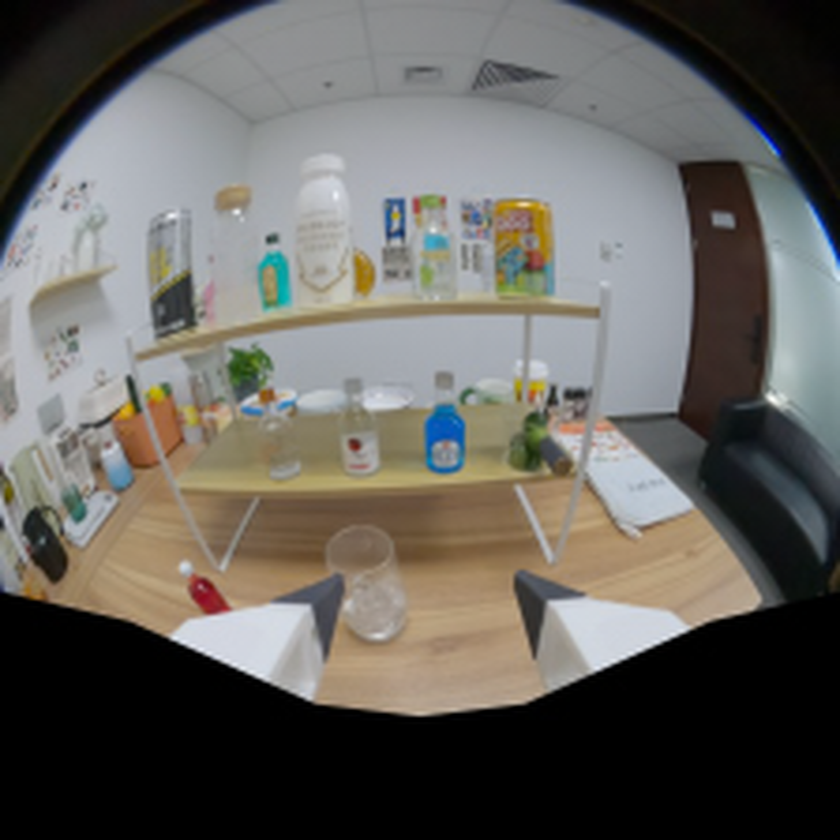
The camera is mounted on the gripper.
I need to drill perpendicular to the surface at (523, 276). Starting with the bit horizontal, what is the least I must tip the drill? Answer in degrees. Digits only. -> 6
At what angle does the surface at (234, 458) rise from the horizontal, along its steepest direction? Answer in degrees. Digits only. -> 0
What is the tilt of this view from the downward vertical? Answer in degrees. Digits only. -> 66
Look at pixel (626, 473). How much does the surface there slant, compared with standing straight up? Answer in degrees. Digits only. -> 88
